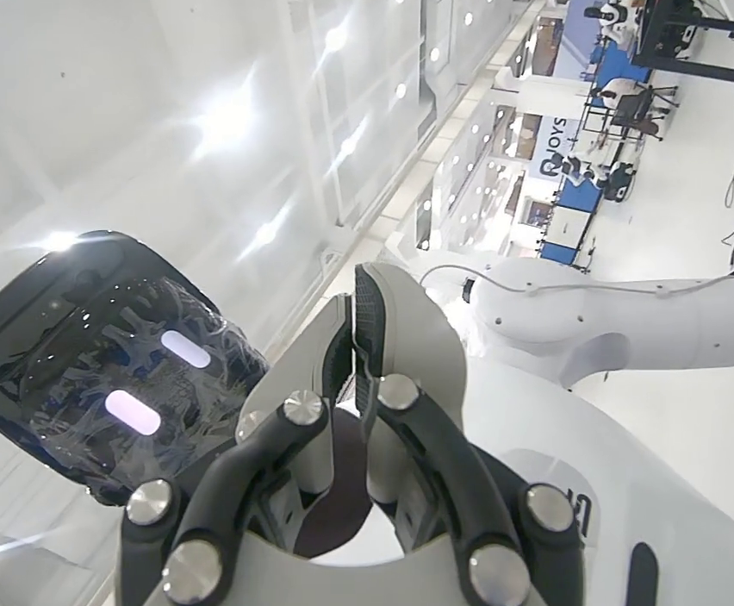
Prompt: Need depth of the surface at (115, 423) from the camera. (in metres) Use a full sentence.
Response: In this image, the depth of the surface at (115, 423) is roughly 0.257 metres.

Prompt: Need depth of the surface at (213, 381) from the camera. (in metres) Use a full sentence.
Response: In this image, the depth of the surface at (213, 381) is roughly 0.290 metres.

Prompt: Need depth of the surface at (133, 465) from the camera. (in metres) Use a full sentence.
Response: In this image, the depth of the surface at (133, 465) is roughly 0.259 metres.

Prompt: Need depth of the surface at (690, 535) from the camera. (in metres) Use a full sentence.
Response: In this image, the depth of the surface at (690, 535) is roughly 0.246 metres.

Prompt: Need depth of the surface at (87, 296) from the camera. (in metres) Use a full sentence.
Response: In this image, the depth of the surface at (87, 296) is roughly 0.269 metres.

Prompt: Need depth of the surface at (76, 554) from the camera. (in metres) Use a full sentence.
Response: In this image, the depth of the surface at (76, 554) is roughly 4.216 metres.

